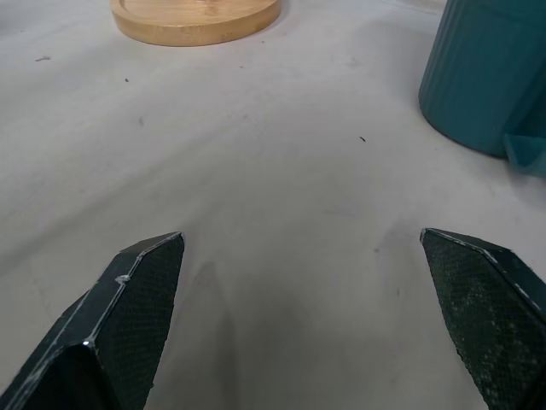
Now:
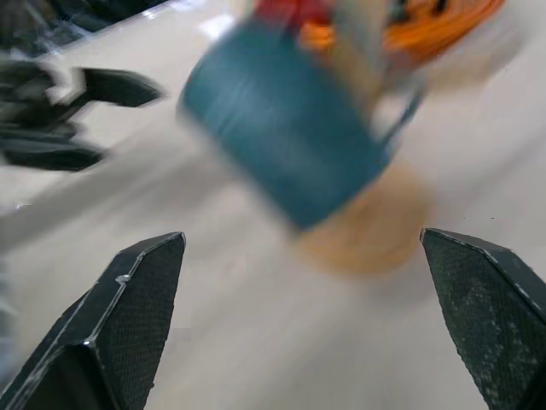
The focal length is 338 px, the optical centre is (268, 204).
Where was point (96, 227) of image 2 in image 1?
out of view
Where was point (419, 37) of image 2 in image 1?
out of view
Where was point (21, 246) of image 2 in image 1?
out of view
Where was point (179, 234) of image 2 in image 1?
on the gripper
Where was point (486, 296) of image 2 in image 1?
on the gripper
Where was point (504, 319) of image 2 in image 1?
on the gripper
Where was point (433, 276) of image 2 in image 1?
on the gripper
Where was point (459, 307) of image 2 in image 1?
on the gripper
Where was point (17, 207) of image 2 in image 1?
out of view
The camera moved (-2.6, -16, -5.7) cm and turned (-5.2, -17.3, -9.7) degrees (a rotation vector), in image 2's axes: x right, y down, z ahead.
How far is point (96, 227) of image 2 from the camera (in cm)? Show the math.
Same point in image 1: out of view, so can't triangulate
Estimated depth ≈ 30.9 cm
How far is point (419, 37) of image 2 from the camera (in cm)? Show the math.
Same point in image 1: out of view, so can't triangulate
Estimated depth ≈ 29.3 cm
